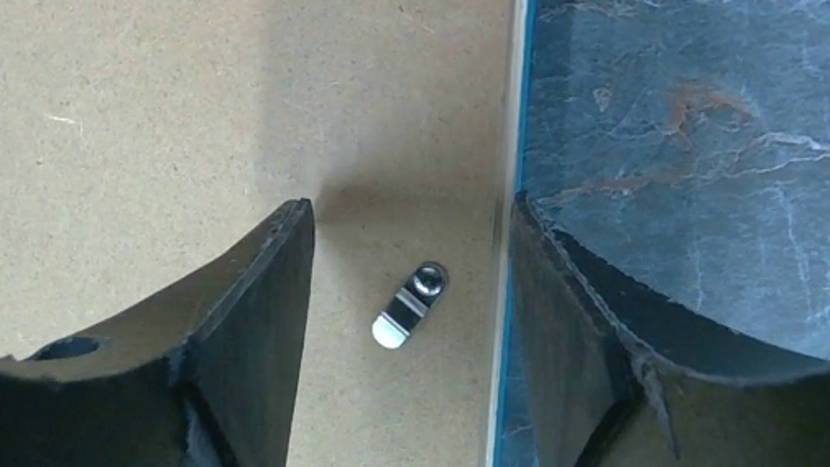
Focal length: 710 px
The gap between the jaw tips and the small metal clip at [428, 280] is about 2.5 cm.
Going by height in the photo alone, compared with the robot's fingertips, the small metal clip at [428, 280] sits lower.
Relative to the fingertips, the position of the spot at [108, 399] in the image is lower.
